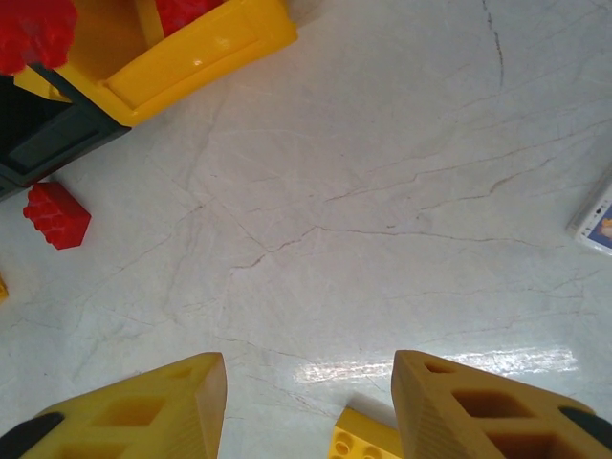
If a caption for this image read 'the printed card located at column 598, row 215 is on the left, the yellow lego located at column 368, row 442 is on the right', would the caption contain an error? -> yes
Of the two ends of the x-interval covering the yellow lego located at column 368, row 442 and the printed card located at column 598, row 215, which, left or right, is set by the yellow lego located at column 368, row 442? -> left
